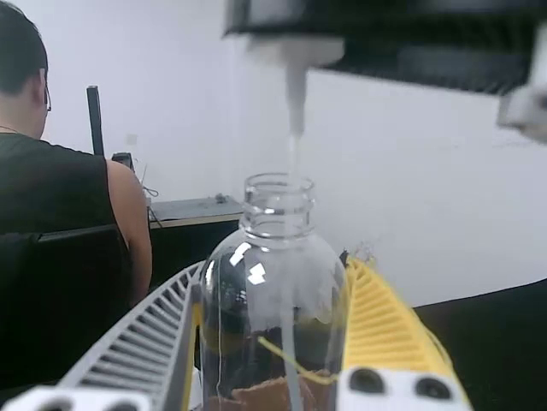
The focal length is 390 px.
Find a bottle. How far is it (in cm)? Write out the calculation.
Location: (274, 291)
Opposite edges: (202, 291), (346, 291)
Size in pixels = 346 - 202 = 144 px
Real size: about 4.2 cm
Depth = focal length * real size / size in pixels = 390 * 4.2 / 144 = 11.4 cm
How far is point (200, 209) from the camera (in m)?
1.637
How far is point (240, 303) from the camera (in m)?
0.109
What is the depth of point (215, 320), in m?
0.113
